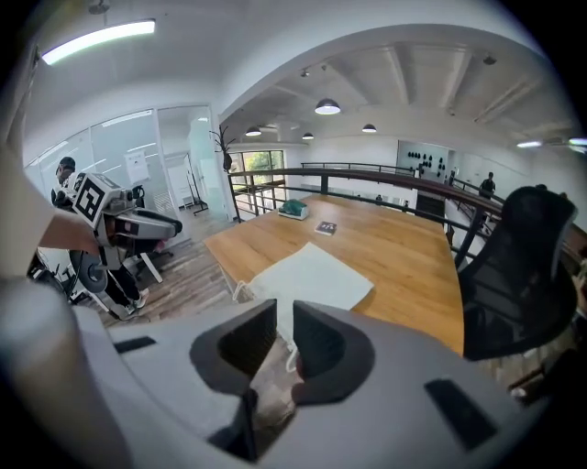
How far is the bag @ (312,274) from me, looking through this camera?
About 38.0 cm.

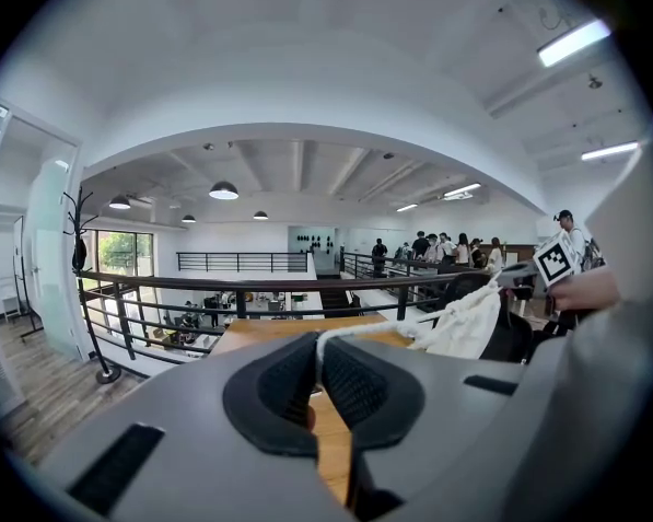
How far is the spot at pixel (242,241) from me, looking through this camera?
About 616.4 cm.

